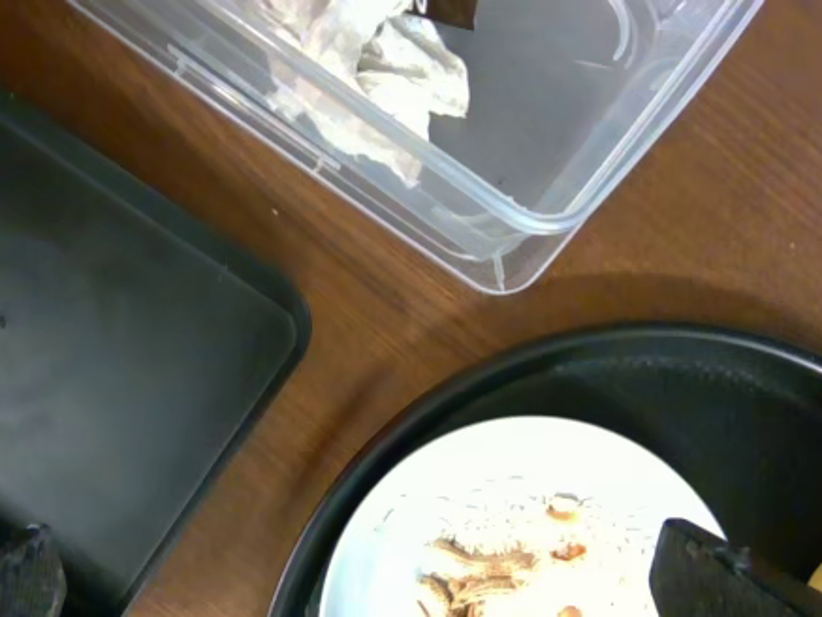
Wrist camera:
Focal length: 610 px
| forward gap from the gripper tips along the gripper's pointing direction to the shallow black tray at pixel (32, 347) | 191 millimeters. |
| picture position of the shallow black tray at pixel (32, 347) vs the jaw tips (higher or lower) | Higher. |
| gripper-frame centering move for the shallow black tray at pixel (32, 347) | 159 millimeters left / 60 millimeters down. |
